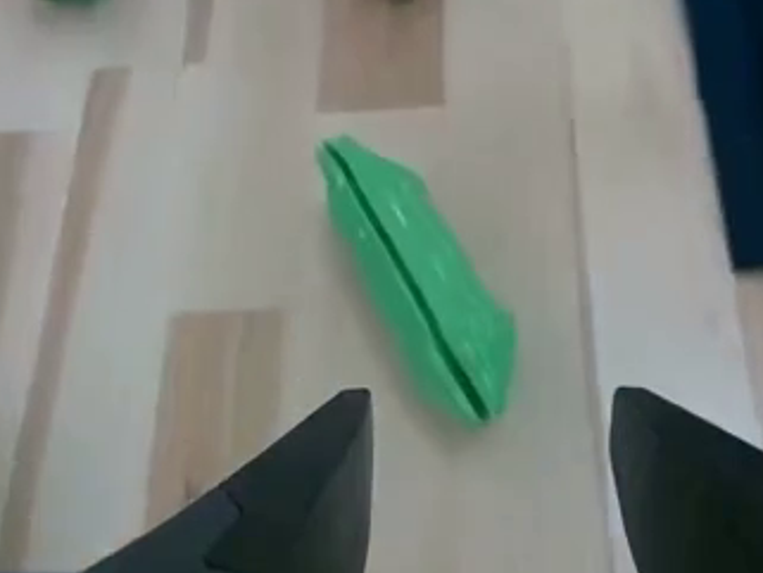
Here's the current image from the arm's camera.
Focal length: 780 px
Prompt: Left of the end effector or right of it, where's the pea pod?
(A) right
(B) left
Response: B

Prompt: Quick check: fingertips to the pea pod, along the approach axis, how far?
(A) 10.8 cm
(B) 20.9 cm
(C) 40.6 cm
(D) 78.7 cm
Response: A

